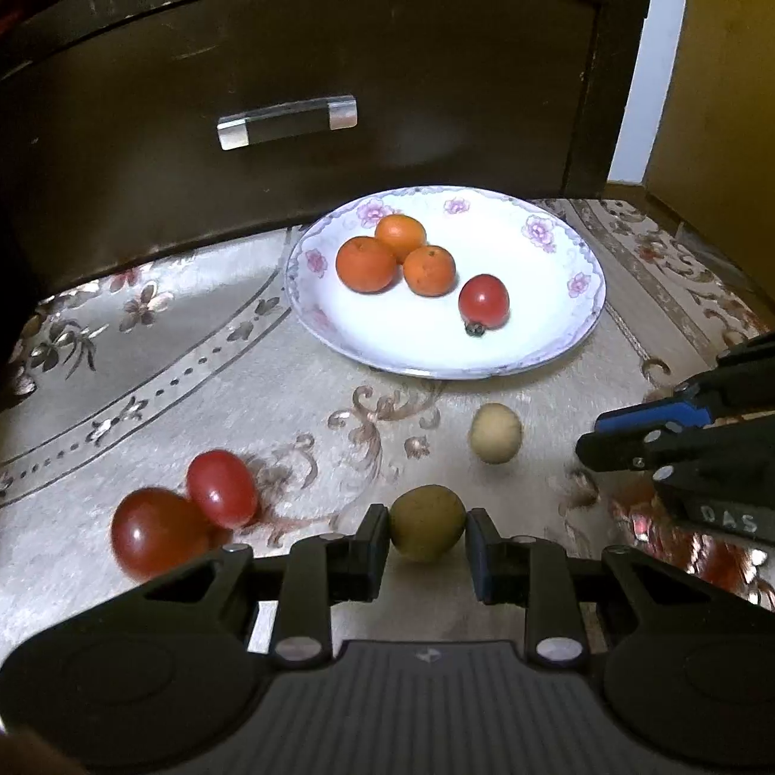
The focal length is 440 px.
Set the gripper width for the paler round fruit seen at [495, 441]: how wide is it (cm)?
About 2.2 cm.
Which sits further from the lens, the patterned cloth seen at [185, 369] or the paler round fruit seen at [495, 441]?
I'd go with the patterned cloth.
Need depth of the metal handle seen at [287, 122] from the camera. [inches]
Estimated at 8.7 in.
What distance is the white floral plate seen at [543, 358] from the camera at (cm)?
About 19.2 cm from the camera.
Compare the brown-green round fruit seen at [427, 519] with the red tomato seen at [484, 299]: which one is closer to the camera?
The nearer one is the brown-green round fruit.
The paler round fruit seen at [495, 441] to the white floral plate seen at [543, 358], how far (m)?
roughly 0.048 m
